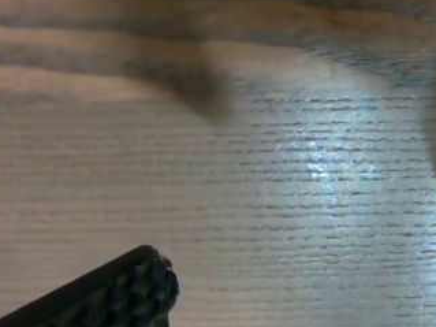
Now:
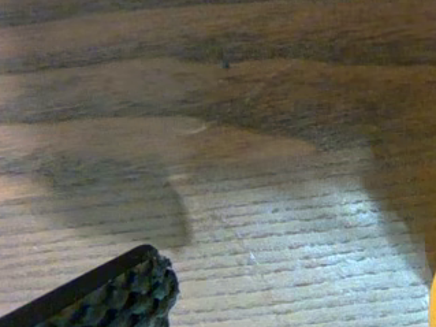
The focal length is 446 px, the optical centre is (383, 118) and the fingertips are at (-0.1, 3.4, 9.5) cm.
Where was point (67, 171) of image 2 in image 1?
[190, 80]
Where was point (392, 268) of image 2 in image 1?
[429, 187]
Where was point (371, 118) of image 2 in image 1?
[435, 65]
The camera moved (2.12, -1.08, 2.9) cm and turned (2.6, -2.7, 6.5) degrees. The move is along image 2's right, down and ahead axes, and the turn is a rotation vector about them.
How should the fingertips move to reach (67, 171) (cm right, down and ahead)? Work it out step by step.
Same point in image 1: (190, 80)
Lens distortion: small
Without the rotation = (190, 80) rotated by (-2.6, 2.7, -6.5) degrees = (213, 121)
Shift in x = 213 - 67 = 146 px
Pixels from centre = 213 - 383 = -170 px
Depth = (focal length * move right - pixels from centre * move ahead) / shift = (446 * 2.12 - (-170) * 2.9) / 146 = (945.52 - (-493)) / 146 = 1438.52 / 146 = 9.9 cm
Right of the camera = (x - centre x) * depth / focal length = (67 - 383) * 9.9 / 446 = -7.0 cm
Down from the camera = (y - centre y) * depth / focal length = (171 - 118) * 9.9 / 446 = 1.2 cm
Offset = (right, down, depth) - fingertips = (-7.0, 1.2, 9.9) - (-0.1, 3.4, 9.5) = (-6.9, -2.2, 0.4) cm
Would closing now pinch that exact spot? no
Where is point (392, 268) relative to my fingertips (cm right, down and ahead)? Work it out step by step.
Same point in image 1: (429, 187)
Lens distortion: small
Without the rotation = (429, 187) rotated by (-2.6, 2.7, -6.5) degrees = (460, 201)
Shift in x = 460 - 392 = 68 px
Pixels from centre = 460 - 383 = 77 px
Depth = (focal length * move right - pixels from centre * move ahead) / shift = (446 * 2.12 - 77 * 2.9) / 68 = (945.52 - 223.3) / 68 = 722.22 / 68 = 10.6 cm
Right of the camera = (x - centre x) * depth / focal length = (392 - 383) * 10.6 / 446 = 0.2 cm
Down from the camera = (y - centre y) * depth / focal length = (268 - 118) * 10.6 / 446 = 3.6 cm
Offset = (right, down, depth) - fingertips = (0.2, 3.6, 10.6) - (-0.1, 3.4, 9.5) = (0.3, 0.2, 1.1) cm
Would closing now pinch that exact spot? maybe
